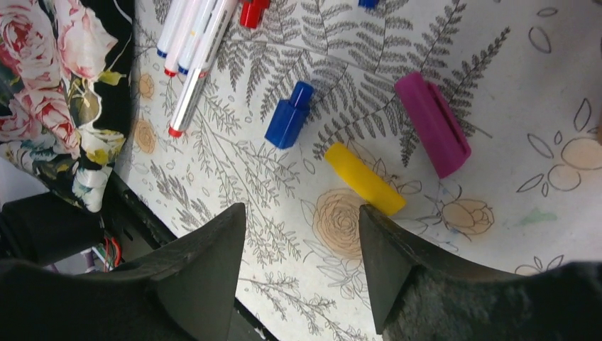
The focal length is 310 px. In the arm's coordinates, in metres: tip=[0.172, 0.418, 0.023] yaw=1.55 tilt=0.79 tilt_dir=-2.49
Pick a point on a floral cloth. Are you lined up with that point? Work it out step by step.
Floral cloth: pixel (43, 85)
Spot straight below the gripper: (321, 198)
Error right in the image ≈ -0.216 m
Error up in the image ≈ 0.059 m
Image right, in the arm's axes = (cos(yaw), sin(yaw)) = (cos(1.55), sin(1.55)) = (0.021, 1.000)
Image up, in the arm's axes = (-sin(yaw), cos(yaw)) = (-1.000, 0.021)
Move = error right × image right + error up × image up = -0.216 × (0.021, 1.000) + 0.059 × (-1.000, 0.021) = (-0.064, -0.215) m
Target = tip + move = (0.172, 0.418) + (-0.064, -0.215) = (0.108, 0.203) m
Length of the move = √((-0.064)² + (-0.215)²) = 0.224 m
Lined up (within 0.02 m)? 0.224 ≥ 0.02, so no
